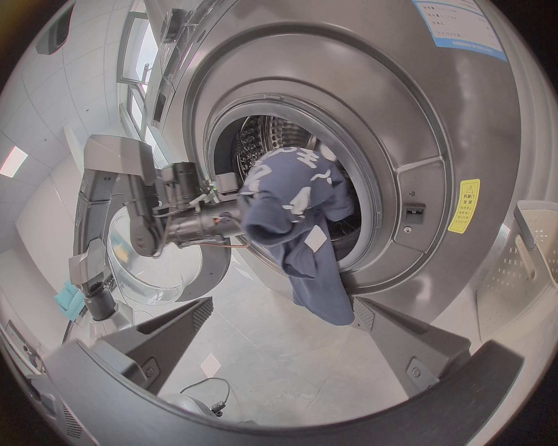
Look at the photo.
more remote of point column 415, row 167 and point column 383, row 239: point column 383, row 239
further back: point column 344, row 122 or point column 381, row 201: point column 381, row 201
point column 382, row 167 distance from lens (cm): 11.4
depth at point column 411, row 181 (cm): 10.3
